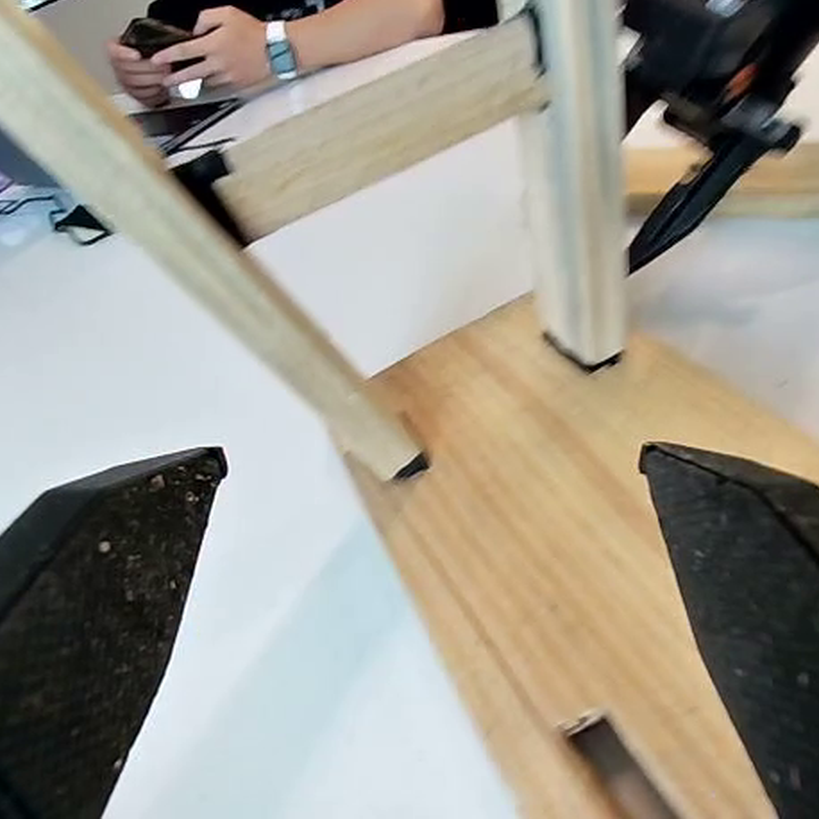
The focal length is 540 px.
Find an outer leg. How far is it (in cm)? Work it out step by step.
Pixel: (573, 156)
Endpoints: (527, 165), (621, 163)
Apparent size = sqrt((621 - 527)^2 + (165 - 163)^2) = 94 px
Real size ≈ 3.4 cm
Distance from the camera = focal length * real size / apparent size = 540 * 3.4 / 94 = 19.5 cm
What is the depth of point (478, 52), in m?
0.17
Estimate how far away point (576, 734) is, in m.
0.16
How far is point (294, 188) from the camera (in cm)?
17.0
